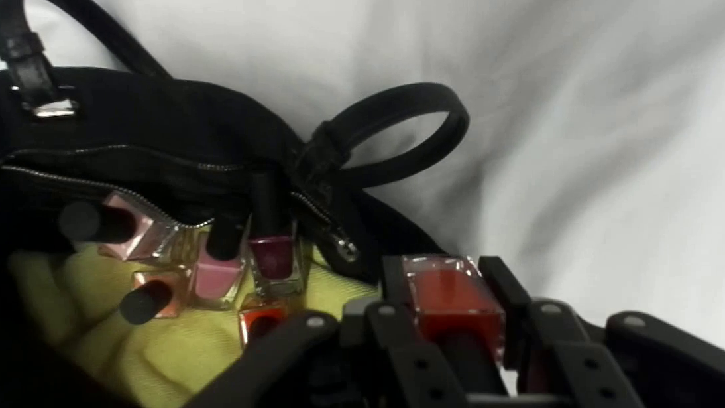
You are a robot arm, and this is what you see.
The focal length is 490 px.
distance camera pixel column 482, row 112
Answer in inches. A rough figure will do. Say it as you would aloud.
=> Eleven inches
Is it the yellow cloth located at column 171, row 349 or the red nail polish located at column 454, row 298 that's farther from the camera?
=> The yellow cloth
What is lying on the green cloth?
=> The cloth is yellow, not green, and several small bottles with black caps are lying on it.
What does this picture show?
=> A black gripper holds a small red bottle with a black cap above a black bag, with more small bottles on a yellow cloth and white fabric behind.
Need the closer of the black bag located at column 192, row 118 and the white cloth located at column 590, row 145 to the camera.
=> The black bag
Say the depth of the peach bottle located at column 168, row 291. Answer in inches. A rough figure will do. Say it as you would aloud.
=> Eleven inches
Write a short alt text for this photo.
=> A gripper holding a small red bottle near a black bag and several other small bottles.
